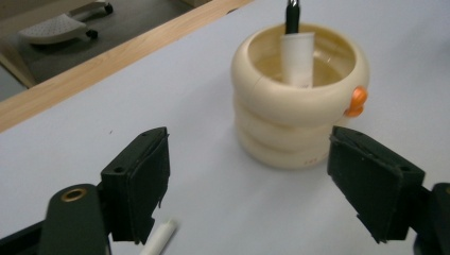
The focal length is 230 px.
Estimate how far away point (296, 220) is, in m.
0.194
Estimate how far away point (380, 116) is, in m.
0.252
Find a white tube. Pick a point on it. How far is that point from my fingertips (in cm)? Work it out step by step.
Where the fingertips would meet: pixel (245, 142), depth ≈ 11.4 cm
White tube: pixel (297, 43), depth ≈ 17.8 cm
Ahead = object depth − fingertip depth = 17.8 − 11.4 = 6.4 cm
Right of the fingertips ≈ 4.6 cm
Down from the fingertips ≈ -7.3 cm
Total distance = √(ahead² + right² + down²) = √(6.4² + 4.6² + (-7.3)²) = 10.7 cm
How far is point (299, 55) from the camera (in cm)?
18.0
